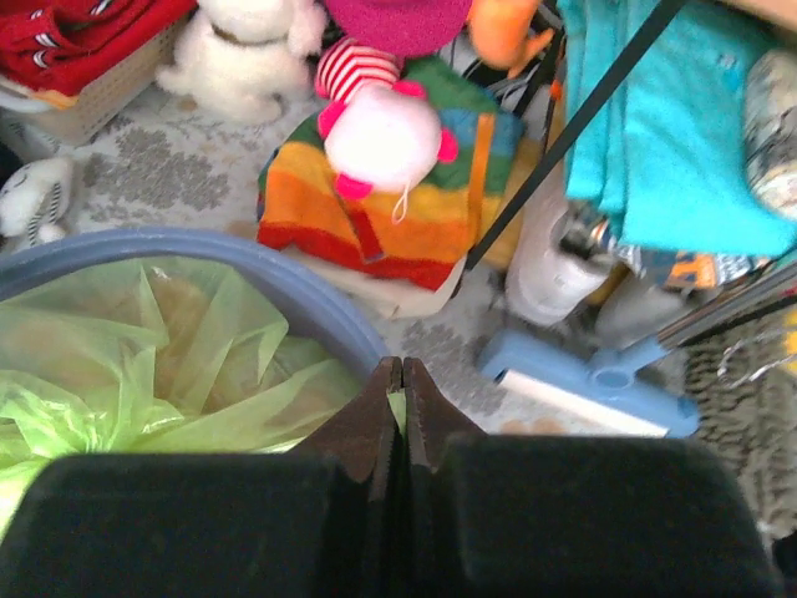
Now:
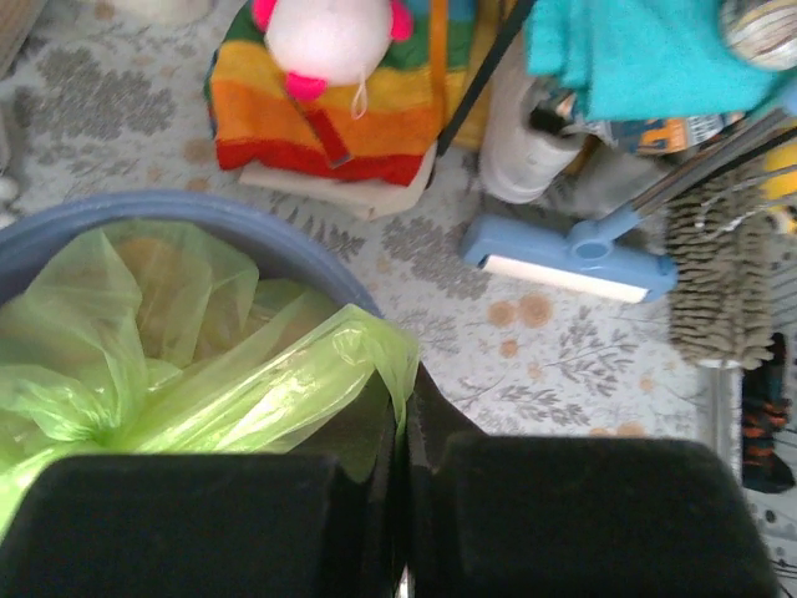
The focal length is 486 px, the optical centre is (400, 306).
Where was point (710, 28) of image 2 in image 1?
[738, 178]
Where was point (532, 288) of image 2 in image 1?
[547, 412]
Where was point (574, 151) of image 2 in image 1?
[601, 278]
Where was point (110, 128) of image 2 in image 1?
[164, 199]
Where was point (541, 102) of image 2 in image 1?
[570, 232]
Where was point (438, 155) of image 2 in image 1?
[467, 268]
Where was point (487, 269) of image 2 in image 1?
[503, 385]
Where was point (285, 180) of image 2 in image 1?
[318, 267]
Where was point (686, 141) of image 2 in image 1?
[715, 277]
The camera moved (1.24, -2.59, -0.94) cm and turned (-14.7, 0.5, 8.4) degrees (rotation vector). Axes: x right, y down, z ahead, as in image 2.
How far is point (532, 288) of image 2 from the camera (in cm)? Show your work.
Same point in image 1: (547, 412)
Lens distortion: small
Without the rotation = (547, 412) rotated by (14.7, -0.5, -8.4) degrees = (545, 264)
Parallax in y = 264 - 288 = -24 px
Pixels from centre = 264 - 306 = -42 px
Depth = (focal length * move down - pixels from centre * move ahead) / parallax = (486 * (-2.59) - (-42) * (-0.94)) / (-24) = (-1258.74 - 39.48) / (-24) = -1298.22 / (-24) = 54.1 cm
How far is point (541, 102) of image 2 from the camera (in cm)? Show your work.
Same point in image 1: (570, 232)
Lens distortion: small
Without the rotation = (570, 232) rotated by (14.7, -0.5, -8.4) degrees = (556, 70)
Parallax in y = 70 - 102 = -32 px
Pixels from centre = 70 - 306 = -236 px
Depth = (focal length * move down - pixels from centre * move ahead) / parallax = (486 * (-2.59) - (-236) * (-0.94)) / (-32) = (-1258.74 - 221.84) / (-32) = -1480.58 / (-32) = 46.3 cm
